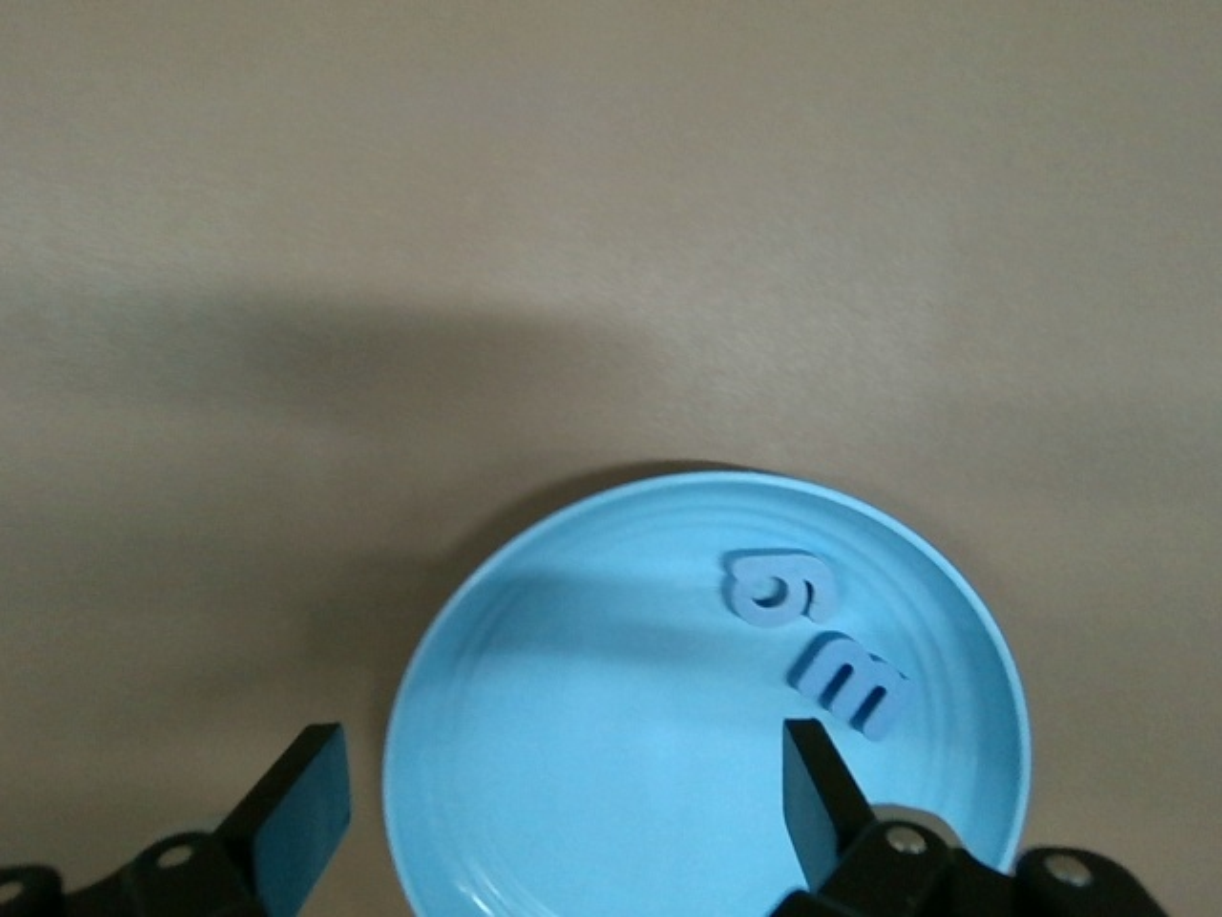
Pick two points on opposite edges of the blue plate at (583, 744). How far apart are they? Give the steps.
Physical span ≈ 18.6 cm
Opposite edges: (398, 694), (1020, 694)
Span in pixels = 1020 - 398 = 622 px
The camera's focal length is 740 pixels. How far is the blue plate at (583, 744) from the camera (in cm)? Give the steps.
Depth = focal length * physical span / span in pixels = 740 * 18.6 / 622 = 22.1 cm
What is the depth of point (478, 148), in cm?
21.8
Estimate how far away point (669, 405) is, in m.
0.231
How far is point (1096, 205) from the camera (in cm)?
22.9
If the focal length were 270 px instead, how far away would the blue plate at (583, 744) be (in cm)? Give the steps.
Depth = focal length * physical span / span in pixels = 270 * 18.6 / 622 = 8.1 cm
